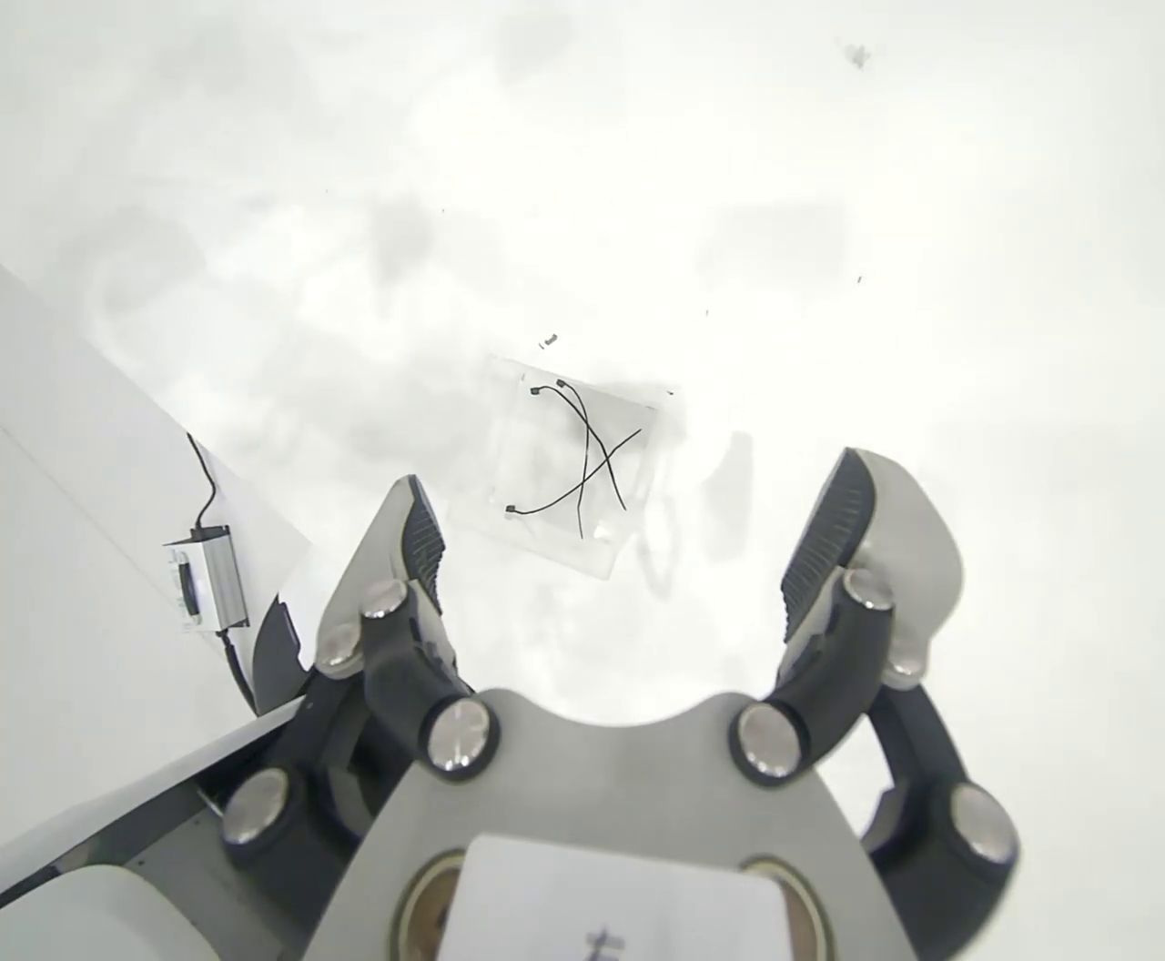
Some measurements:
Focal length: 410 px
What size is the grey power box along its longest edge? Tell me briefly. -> I'd guess 27.1 cm.
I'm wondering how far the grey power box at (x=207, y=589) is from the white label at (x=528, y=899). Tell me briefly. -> Around 150.0 cm.
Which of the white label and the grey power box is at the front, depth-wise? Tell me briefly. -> The white label is the nearer one.
